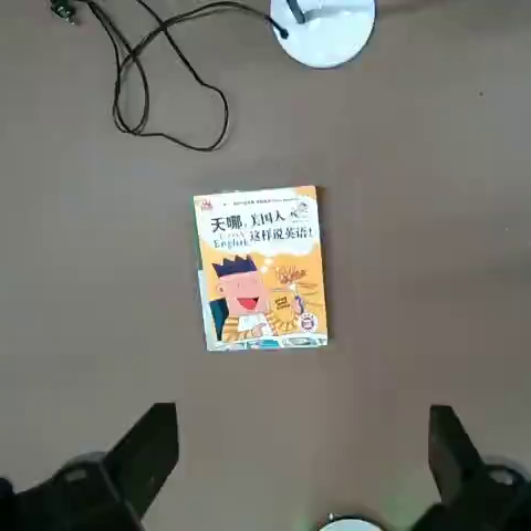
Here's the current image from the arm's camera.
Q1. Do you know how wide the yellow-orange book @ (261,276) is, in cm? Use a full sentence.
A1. The span of the yellow-orange book @ (261,276) from edge to edge is 18.7 cm.

